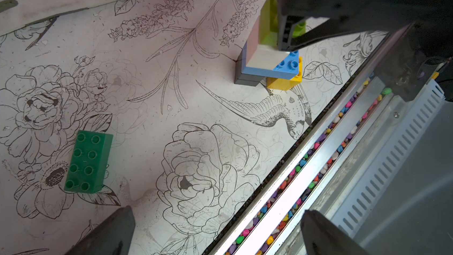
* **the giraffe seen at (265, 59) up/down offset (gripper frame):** 5.6 cm up
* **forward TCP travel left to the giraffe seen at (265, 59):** 12.2 cm
